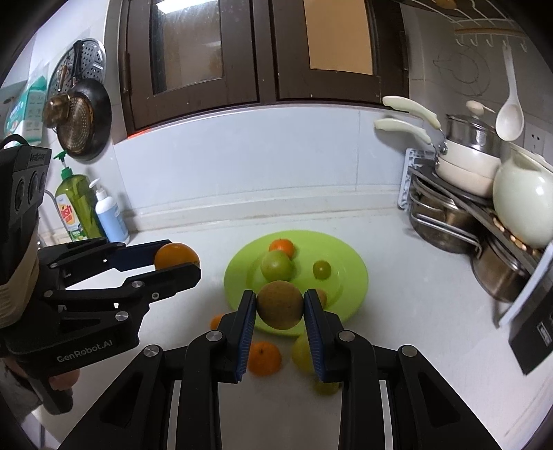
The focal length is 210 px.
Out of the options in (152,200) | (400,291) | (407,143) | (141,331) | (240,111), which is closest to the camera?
(141,331)

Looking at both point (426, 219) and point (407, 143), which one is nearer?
point (426, 219)

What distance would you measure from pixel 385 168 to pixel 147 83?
64.2 cm

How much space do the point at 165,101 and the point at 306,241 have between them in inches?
18.69

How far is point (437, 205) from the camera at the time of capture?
0.327 meters

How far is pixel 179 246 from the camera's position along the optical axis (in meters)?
0.143

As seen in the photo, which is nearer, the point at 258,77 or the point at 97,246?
the point at 97,246

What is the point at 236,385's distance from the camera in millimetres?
197

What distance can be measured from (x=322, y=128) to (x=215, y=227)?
1.074 feet

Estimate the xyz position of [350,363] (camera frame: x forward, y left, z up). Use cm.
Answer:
(6.2, -2.5, -4.4)

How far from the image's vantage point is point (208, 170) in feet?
1.453

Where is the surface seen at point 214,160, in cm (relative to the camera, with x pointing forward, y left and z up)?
(43.1, 14.4, 17.1)

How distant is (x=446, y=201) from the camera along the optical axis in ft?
1.008

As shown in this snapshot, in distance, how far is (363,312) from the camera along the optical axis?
27.1 centimetres

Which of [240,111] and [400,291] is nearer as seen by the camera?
[400,291]

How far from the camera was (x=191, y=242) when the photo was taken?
17.19 inches

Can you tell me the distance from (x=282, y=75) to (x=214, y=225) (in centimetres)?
39.1

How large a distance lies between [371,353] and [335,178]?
0.458 meters

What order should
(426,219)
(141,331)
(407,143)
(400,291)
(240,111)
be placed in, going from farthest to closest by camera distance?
(407,143), (240,111), (426,219), (400,291), (141,331)

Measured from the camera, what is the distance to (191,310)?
0.290 metres

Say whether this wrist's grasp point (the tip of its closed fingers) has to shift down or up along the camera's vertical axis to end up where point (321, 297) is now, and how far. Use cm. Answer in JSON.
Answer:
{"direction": "down", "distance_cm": 4.1}

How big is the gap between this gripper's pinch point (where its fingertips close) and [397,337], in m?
0.206

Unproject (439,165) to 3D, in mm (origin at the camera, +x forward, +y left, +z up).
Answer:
(328, -328, 150)

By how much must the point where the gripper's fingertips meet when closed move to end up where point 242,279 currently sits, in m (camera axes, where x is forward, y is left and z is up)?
(0.194, 0.060, -0.029)

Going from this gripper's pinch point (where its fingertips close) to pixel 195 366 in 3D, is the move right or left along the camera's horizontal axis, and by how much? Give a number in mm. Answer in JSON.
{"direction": "left", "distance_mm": 30}

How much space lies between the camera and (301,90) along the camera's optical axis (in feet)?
1.336

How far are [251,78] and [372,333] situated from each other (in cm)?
54.5
